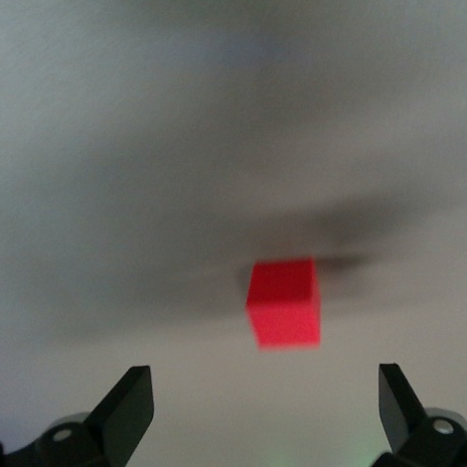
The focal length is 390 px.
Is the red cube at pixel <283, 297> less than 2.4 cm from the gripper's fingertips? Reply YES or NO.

NO.

